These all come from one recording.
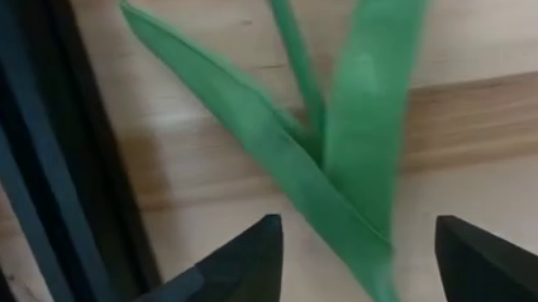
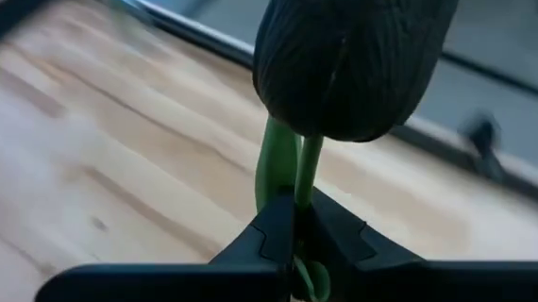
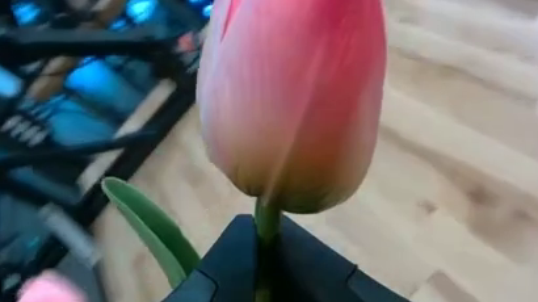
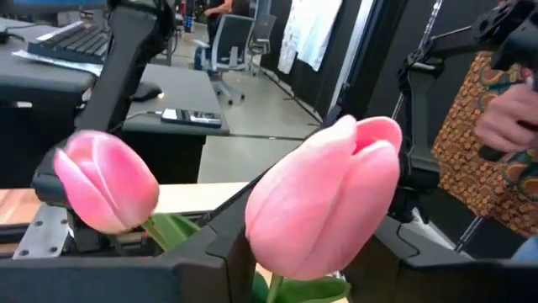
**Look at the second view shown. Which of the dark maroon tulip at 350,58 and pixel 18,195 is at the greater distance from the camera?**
Pixel 18,195.

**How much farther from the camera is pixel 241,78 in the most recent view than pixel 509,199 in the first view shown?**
181.4in.

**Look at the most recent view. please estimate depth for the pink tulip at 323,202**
Around 2.5in.

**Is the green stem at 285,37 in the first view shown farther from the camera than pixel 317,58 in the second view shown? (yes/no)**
Yes.

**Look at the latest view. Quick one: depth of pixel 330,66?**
Around 139.1in.

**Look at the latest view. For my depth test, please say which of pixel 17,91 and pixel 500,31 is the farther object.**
Pixel 17,91.

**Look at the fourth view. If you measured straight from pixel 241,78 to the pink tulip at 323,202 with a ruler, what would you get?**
Around 191.4in.

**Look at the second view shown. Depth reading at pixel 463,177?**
Around 14.1in.

